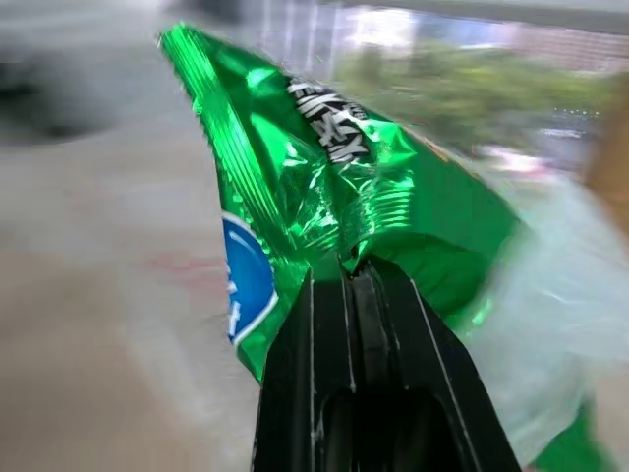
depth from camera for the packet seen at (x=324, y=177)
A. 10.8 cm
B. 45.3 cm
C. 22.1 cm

A

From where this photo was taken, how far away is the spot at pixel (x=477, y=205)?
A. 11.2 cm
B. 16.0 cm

A

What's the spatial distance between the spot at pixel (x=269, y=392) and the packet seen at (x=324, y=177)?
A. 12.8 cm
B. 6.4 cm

B

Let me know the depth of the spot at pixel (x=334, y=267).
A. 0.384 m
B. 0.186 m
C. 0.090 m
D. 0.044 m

C

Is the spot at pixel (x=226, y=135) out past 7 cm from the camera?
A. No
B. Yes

B

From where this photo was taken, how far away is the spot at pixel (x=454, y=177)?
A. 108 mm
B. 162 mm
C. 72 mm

A

